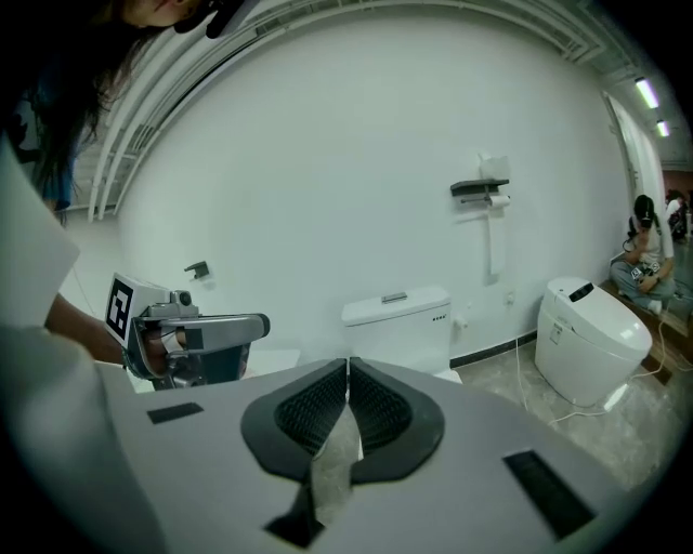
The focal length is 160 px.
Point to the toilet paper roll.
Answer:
(497, 199)

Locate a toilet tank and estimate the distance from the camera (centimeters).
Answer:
[395, 321], 49.8 centimeters

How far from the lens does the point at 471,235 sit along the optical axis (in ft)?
2.277

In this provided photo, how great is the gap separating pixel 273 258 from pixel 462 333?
121.1 centimetres

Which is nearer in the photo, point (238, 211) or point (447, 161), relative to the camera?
point (447, 161)

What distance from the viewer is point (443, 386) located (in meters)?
0.064

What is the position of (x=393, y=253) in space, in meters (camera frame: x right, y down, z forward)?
(0.234, -0.119, 0.782)

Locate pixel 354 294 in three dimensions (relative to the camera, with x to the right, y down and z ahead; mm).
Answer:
(46, 91, 872)

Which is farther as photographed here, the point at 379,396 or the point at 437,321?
the point at 437,321

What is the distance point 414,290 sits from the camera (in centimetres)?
56.0

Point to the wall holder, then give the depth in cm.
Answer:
[479, 187], 58.5 cm

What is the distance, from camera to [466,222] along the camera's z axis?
68.3 cm

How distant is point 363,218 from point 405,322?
20.28 inches

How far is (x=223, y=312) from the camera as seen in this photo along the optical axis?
1068 mm

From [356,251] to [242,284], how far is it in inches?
30.28

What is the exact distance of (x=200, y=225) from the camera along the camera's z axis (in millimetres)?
894

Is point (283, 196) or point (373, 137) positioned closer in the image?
point (373, 137)

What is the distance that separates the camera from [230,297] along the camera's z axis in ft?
3.327

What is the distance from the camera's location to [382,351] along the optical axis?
53.5 cm

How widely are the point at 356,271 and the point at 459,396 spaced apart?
0.785m
